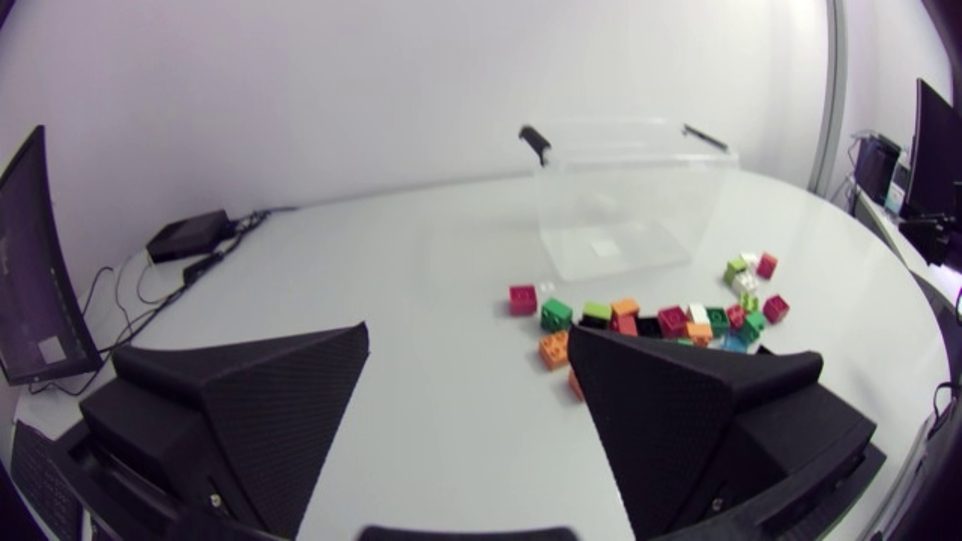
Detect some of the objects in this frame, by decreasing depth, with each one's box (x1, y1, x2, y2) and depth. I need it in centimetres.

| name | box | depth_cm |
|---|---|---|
| red toy block | [510, 286, 537, 316] | 39.7 |
| white toy block | [732, 272, 758, 295] | 36.3 |
| clear plastic bin | [522, 119, 740, 281] | 36.3 |
| green toy block | [541, 298, 573, 332] | 35.6 |
| green toy block | [583, 302, 612, 322] | 35.4 |
| orange toy block | [612, 298, 640, 317] | 35.1 |
| red toy block | [657, 307, 687, 338] | 33.4 |
| green toy block | [740, 293, 759, 314] | 33.0 |
| orange toy block | [538, 331, 568, 370] | 32.8 |
| green toy block | [706, 308, 731, 338] | 32.5 |
| white toy block | [687, 304, 709, 325] | 32.2 |
| red toy block | [726, 304, 746, 331] | 32.0 |
| orange toy block | [685, 323, 712, 347] | 29.8 |

